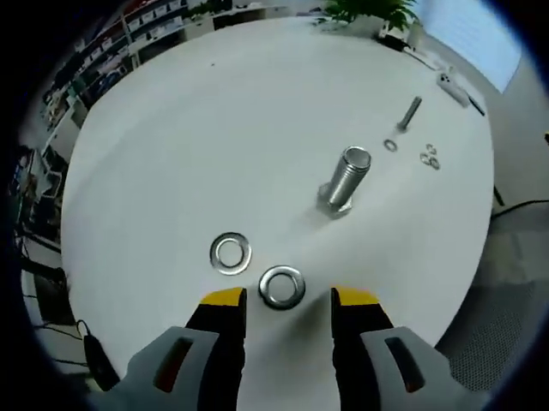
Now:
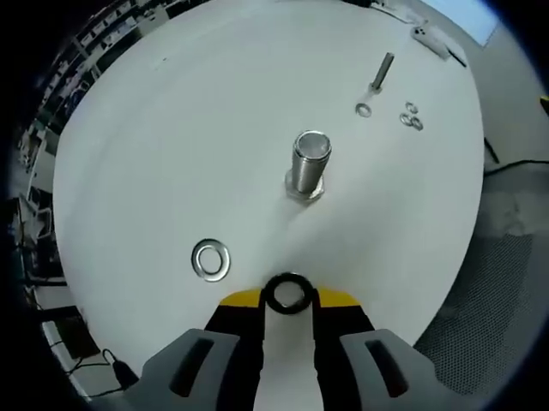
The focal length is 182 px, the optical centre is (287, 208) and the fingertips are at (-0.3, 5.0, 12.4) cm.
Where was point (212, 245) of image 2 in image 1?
[236, 239]
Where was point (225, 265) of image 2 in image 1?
[245, 260]
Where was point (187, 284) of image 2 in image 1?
[198, 273]
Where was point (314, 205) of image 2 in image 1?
[340, 219]
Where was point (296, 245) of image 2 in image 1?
[319, 252]
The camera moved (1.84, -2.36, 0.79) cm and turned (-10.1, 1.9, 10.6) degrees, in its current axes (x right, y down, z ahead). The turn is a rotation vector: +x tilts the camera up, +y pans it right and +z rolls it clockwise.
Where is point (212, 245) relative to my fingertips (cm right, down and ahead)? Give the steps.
Same point in image 1: (236, 239)
Lens distortion: small
Without the rotation = (236, 239) rotated by (10.1, -1.9, -10.6) degrees = (234, 216)
Shift in y = 216 - 245 = -29 px
Pixels from centre = 216 - 208 = 8 px
Depth = (focal length * move down - pixels from centre * move ahead) / shift = (182 * (-2.36) - 8 * 0.79) / (-29) = (-429.52 - 6.32) / (-29) = -435.84 / (-29) = 15.0 cm
Right of the camera: about -6.6 cm
Down from the camera: about 3.2 cm
From the fingertips = (right, down, depth) - fingertips = (-6.6, 3.2, 15.0) - (-0.3, 5.0, 12.4) = (-6.3, -1.8, 2.6) cm
If I closed now, would that point be between the fingertips? no
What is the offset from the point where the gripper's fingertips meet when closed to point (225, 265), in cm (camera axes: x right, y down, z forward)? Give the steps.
Same point in image 1: (245, 260)
Lens distortion: small
Without the rotation = (245, 260) rotated by (10.1, -1.9, -10.6) degrees = (247, 234)
Shift in y = 234 - 265 = -31 px
Pixels from centre = 234 - 208 = 26 px
Depth = (focal length * move down - pixels from centre * move ahead) / shift = (182 * (-2.36) - 26 * 0.79) / (-31) = (-429.52 - 20.54) / (-31) = -450.06 / (-31) = 14.5 cm
Right of the camera: about -5.3 cm
Down from the camera: about 4.8 cm
From the fingertips = (right, down, depth) - fingertips = (-5.3, 4.8, 14.5) - (-0.3, 5.0, 12.4) = (-5.0, -0.2, 2.1) cm
If I closed now, would that point be between the fingertips? no
